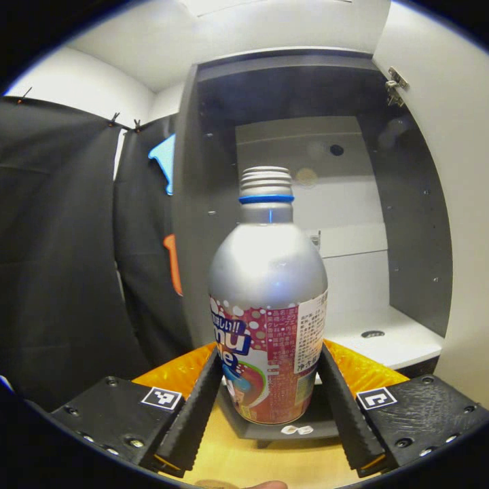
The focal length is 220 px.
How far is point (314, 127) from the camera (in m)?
0.487
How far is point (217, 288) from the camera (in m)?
0.090
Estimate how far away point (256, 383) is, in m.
0.092
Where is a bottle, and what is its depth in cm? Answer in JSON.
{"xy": [267, 274], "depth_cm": 8.6}
